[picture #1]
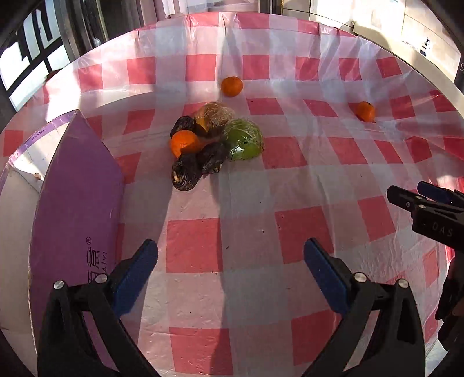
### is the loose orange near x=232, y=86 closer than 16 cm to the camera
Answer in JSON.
{"estimate": false}

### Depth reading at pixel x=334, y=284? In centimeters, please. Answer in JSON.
{"estimate_cm": 6.5}

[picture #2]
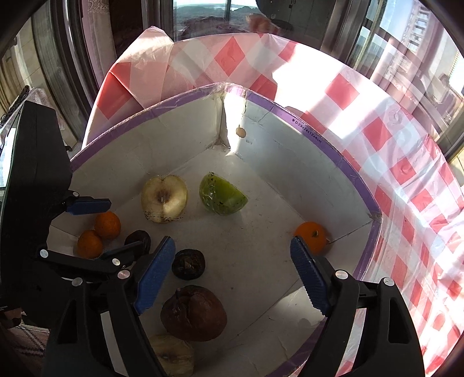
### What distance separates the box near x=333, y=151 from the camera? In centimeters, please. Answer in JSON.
{"estimate_cm": 15.9}

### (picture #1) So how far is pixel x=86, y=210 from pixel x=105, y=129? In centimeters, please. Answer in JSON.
{"estimate_cm": 23.4}

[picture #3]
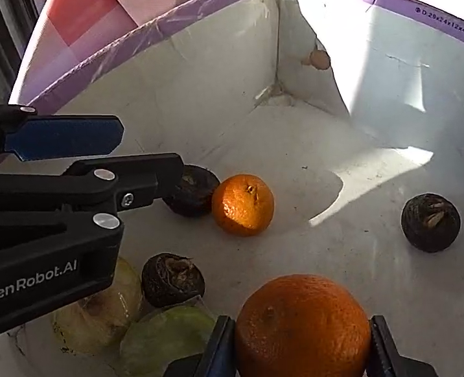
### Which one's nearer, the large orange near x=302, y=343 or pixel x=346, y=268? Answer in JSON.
{"estimate": "large orange near x=302, y=343"}

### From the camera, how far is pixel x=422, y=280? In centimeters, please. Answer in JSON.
{"estimate_cm": 22.2}

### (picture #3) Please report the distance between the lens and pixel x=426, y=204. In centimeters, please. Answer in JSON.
{"estimate_cm": 22.8}

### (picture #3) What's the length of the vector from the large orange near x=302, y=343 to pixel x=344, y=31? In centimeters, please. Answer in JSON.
{"estimate_cm": 23.4}

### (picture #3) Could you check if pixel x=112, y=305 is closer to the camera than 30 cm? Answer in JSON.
{"estimate": true}

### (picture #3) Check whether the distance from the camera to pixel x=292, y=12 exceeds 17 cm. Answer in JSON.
{"estimate": true}

